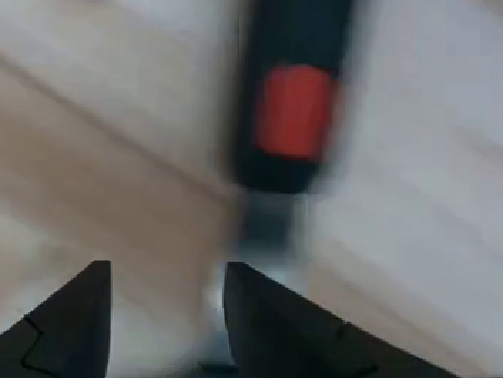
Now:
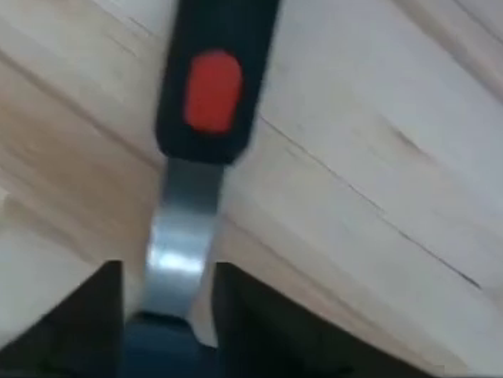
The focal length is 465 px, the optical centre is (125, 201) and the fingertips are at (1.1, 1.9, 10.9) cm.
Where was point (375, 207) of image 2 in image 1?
[465, 228]
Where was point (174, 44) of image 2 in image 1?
[247, 58]
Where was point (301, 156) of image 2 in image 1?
[381, 176]
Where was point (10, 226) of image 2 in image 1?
[44, 275]
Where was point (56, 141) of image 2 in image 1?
[98, 176]
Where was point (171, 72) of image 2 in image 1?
[246, 89]
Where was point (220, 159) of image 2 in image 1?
[299, 188]
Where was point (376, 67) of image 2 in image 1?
[465, 74]
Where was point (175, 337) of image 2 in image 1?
out of view
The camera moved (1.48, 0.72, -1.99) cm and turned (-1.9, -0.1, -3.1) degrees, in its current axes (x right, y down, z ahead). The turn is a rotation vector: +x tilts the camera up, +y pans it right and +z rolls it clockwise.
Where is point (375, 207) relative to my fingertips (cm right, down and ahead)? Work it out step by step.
In image 1: (465, 228)
Lens distortion: small
Corrected for the turn = (465, 228) rotated by (1.9, 0.1, 3.1) degrees = (464, 231)
Parallax in x = 464 - 375 = 89 px
Pixels from centre = 464 - 125 = 339 px
Depth = (focal length × move right - pixels from centre × move ahead) / parallax = (465 × 1.48 - 339 × (-1.99)) / 89 = (688.2 - (-674.61)) / 89 = 1362.81 / 89 = 15.3 cm
Right of the camera = (x - centre x) × depth / focal length = (375 - 125) × 15.3 / 465 = 8.2 cm
Down from the camera = (y - centre y) × depth / focal length = (207 - 201) × 15.3 / 465 = 0.2 cm
From the fingertips = (right, down, depth) - fingertips = (8.2, 0.2, 15.3) - (1.1, 1.9, 10.9) = (7.1, -1.7, 4.4) cm
Between the fingers? no
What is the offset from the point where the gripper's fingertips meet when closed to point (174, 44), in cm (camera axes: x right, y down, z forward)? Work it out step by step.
In image 1: (247, 58)
Lens distortion: small
Corrected for the turn = (247, 58) rotated by (1.9, 0.1, 3.1) degrees = (257, 48)
Parallax in x = 257 - 174 = 83 px
Pixels from centre = 257 - 125 = 132 px
Depth = (focal length × move right - pixels from centre × move ahead) / parallax = (465 × 1.48 - 132 × (-1.99)) / 83 = (688.2 - (-262.68)) / 83 = 950.88 / 83 = 11.5 cm
Right of the camera = (x - centre x) × depth / focal length = (174 - 125) × 11.5 / 465 = 1.2 cm
Down from the camera = (y - centre y) × depth / focal length = (44 - 201) × 11.5 / 465 = -3.9 cm
From the fingertips = (right, down, depth) - fingertips = (1.2, -3.9, 11.5) - (1.1, 1.9, 10.9) = (0.1, -5.8, 0.6) cm
Between the fingers? no
